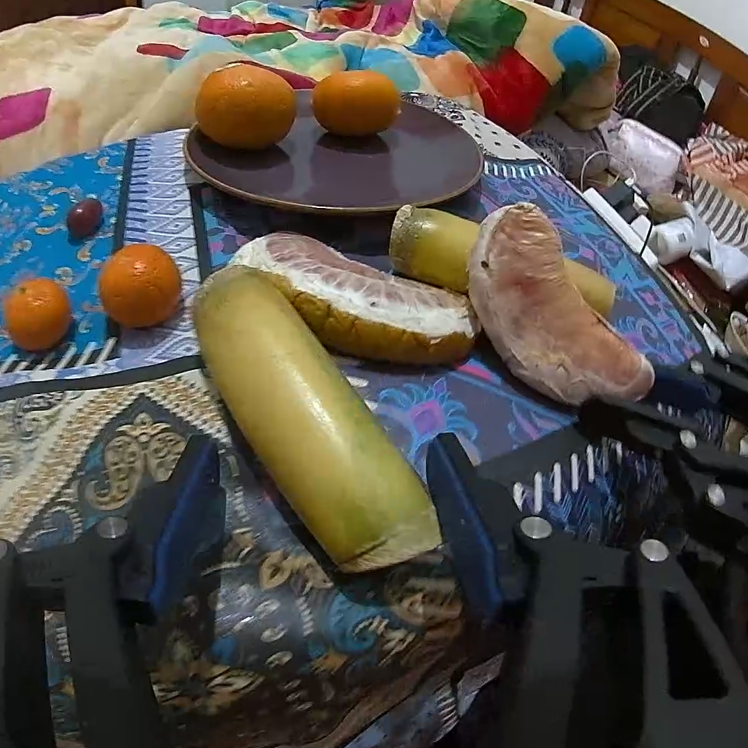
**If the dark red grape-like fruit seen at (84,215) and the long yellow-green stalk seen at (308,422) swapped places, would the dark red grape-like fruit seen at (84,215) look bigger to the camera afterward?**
yes

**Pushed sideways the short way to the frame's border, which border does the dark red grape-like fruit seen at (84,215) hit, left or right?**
left

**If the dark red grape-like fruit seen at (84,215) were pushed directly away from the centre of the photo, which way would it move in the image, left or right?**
left

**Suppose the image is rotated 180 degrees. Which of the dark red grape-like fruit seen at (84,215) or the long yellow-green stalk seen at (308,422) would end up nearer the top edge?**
the long yellow-green stalk

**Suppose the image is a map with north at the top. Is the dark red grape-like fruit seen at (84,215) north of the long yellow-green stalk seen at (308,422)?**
yes

